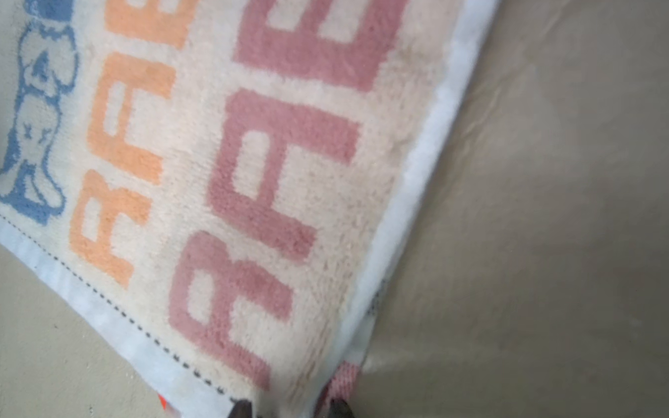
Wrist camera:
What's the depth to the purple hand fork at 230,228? I'd need a view that shows the purple hand fork, and this one doesn't.
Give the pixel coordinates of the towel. 206,145
